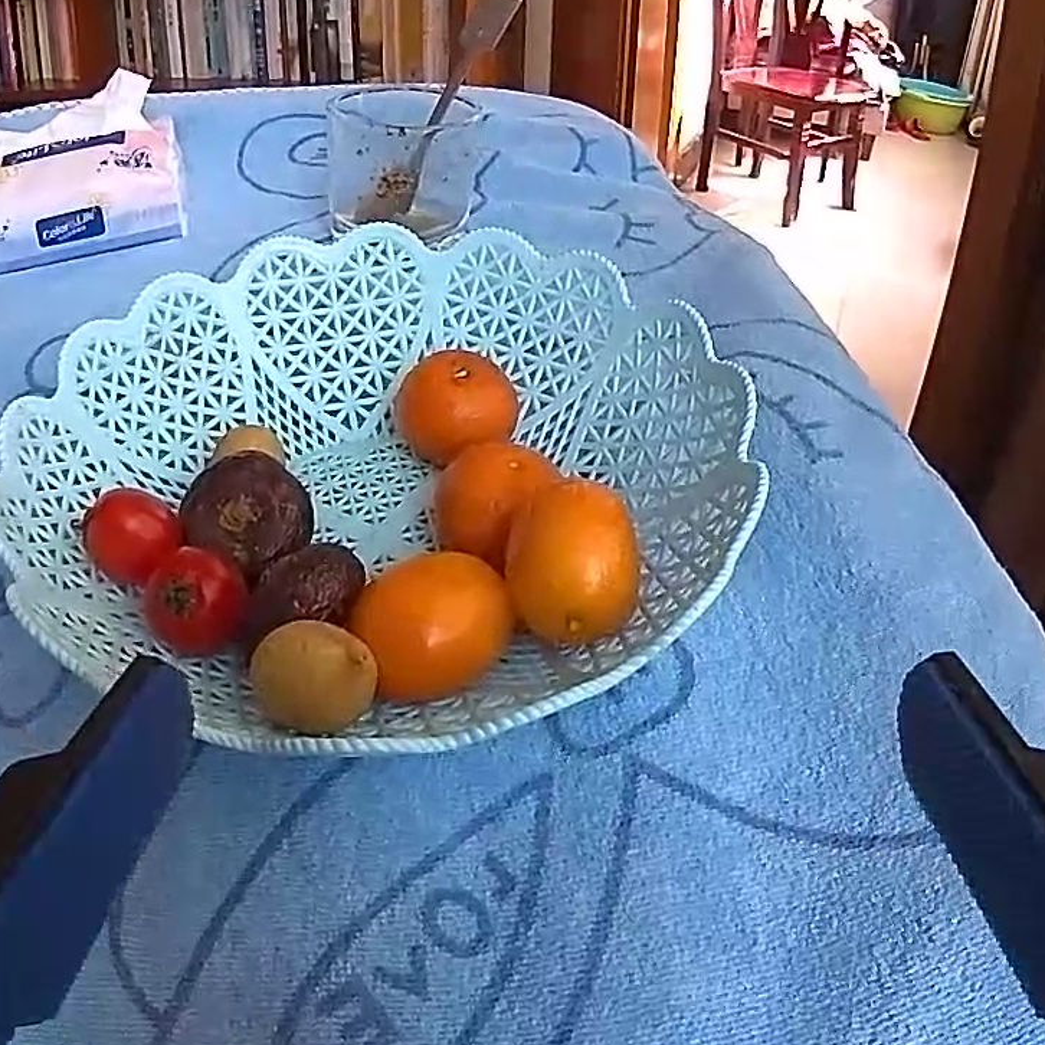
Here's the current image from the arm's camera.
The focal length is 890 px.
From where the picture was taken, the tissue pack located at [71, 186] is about 40 cm away.
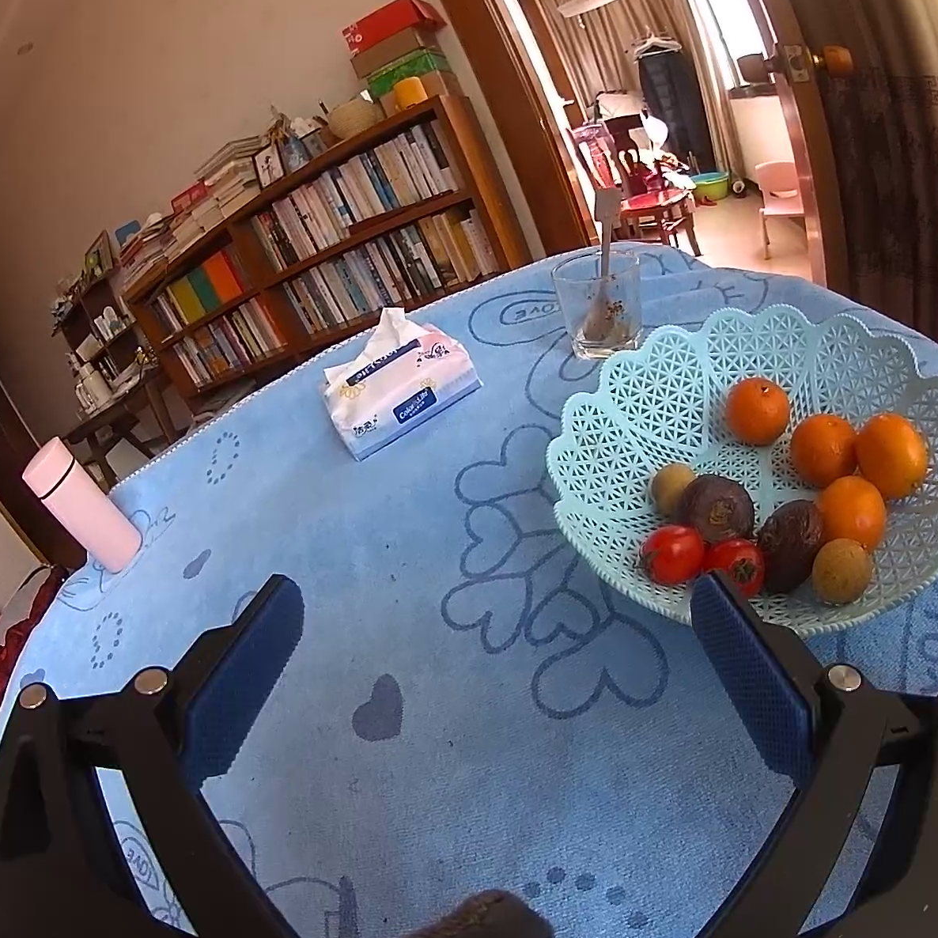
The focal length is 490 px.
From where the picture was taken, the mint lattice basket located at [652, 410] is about 28 cm away.
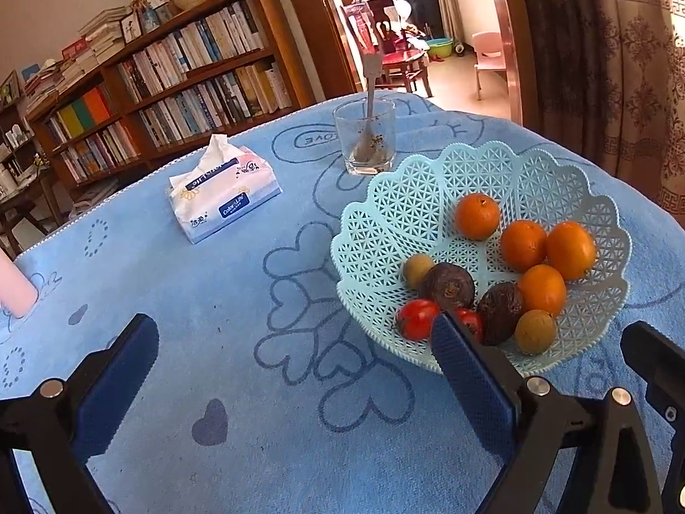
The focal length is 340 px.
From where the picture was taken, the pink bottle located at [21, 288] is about 40 cm away.
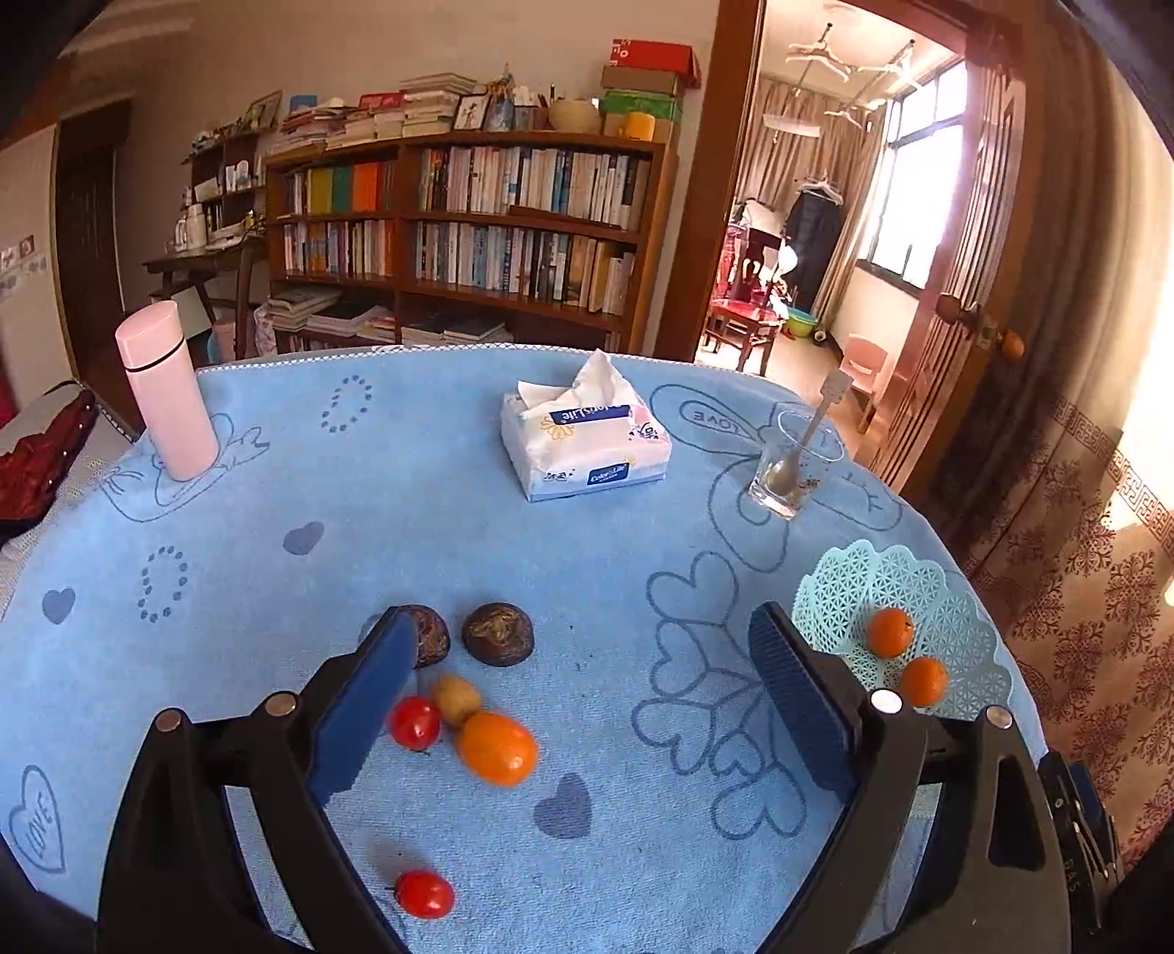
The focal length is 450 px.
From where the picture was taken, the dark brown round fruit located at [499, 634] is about 24 cm away.
